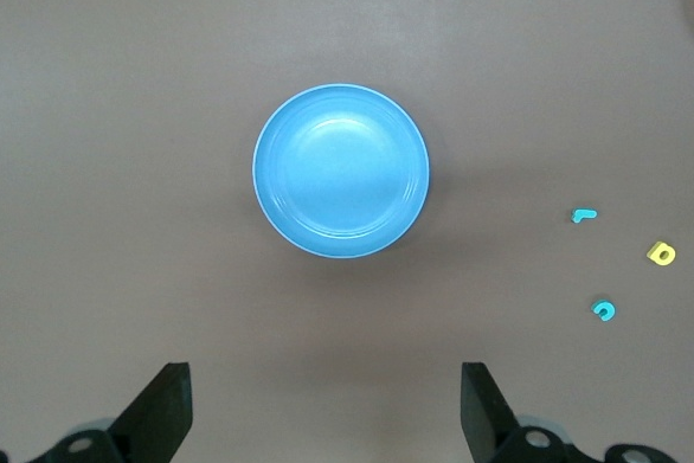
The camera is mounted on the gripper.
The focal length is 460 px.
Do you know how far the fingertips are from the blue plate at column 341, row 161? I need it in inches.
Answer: 14.8
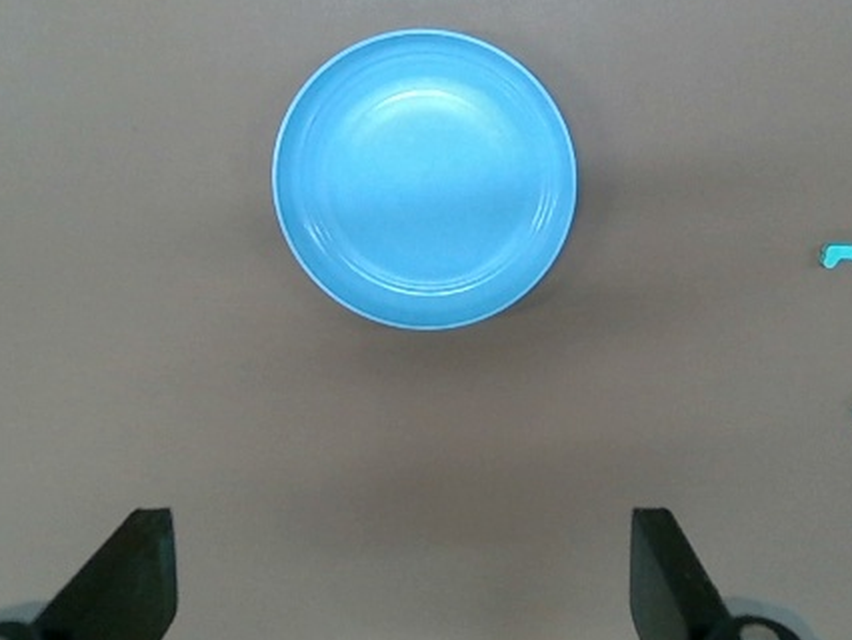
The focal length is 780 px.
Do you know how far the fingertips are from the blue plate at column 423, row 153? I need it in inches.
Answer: 14.5
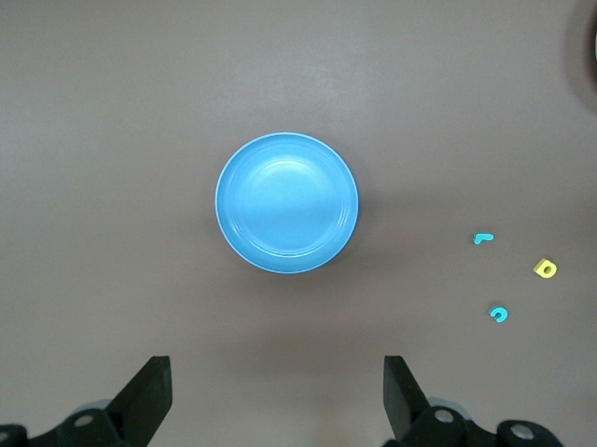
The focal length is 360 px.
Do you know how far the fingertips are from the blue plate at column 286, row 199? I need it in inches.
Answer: 14.2
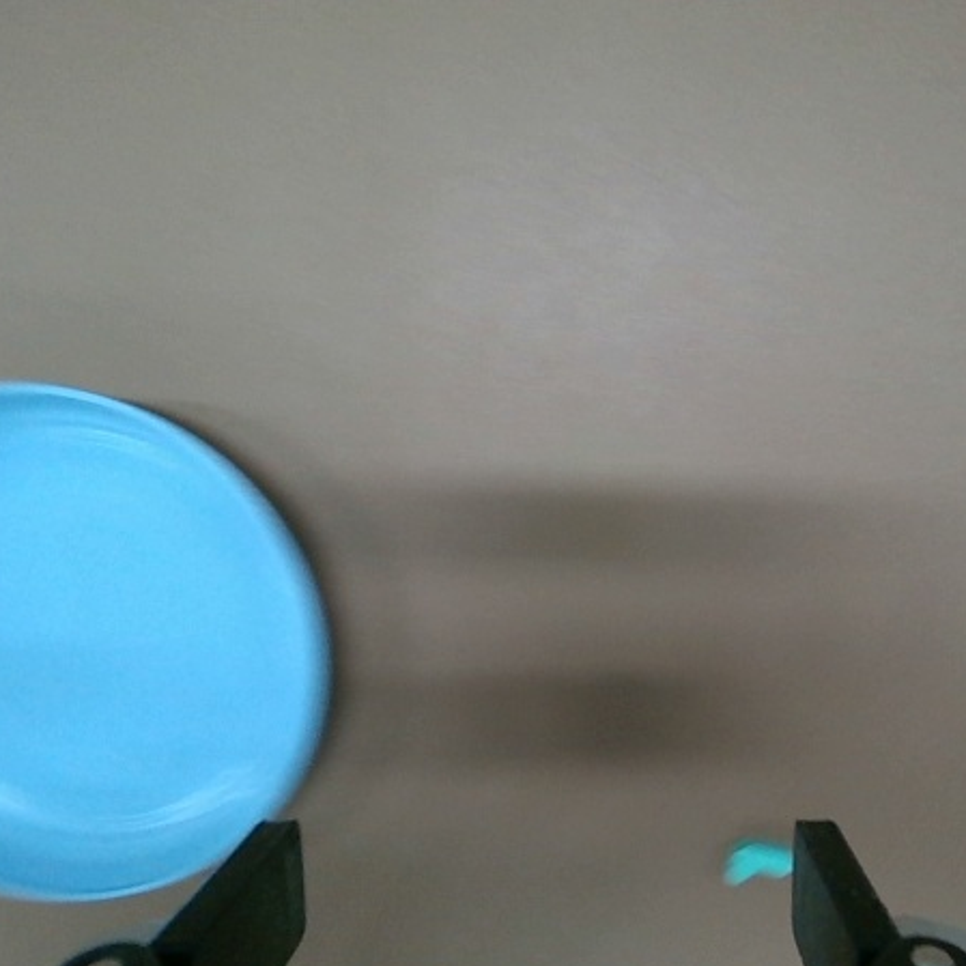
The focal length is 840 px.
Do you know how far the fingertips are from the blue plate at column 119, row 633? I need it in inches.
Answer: 9.6
